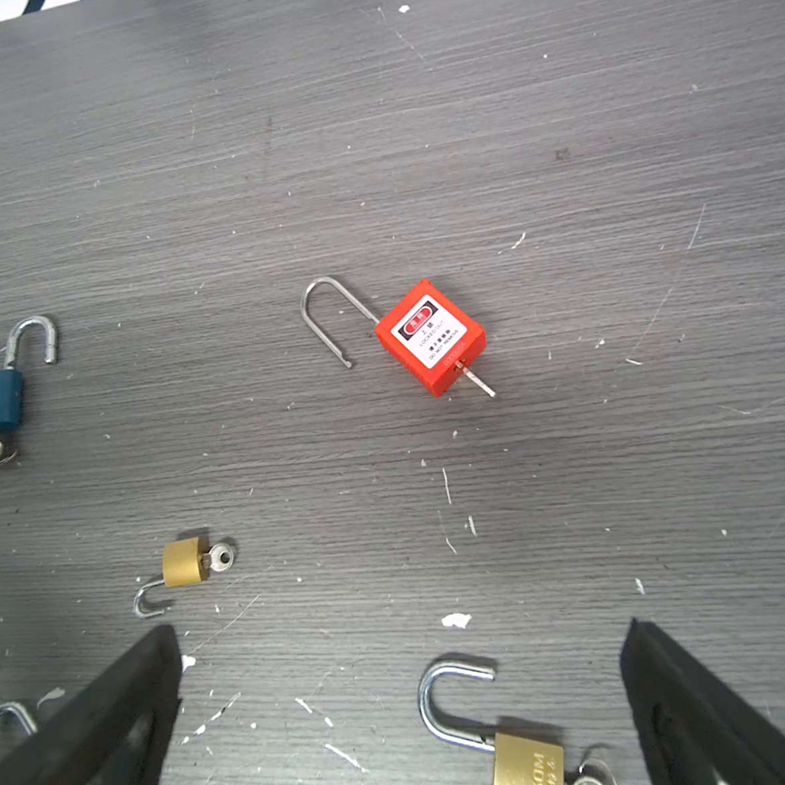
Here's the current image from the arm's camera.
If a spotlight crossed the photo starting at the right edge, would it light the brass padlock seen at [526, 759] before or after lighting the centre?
before

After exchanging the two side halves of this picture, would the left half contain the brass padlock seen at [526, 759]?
yes

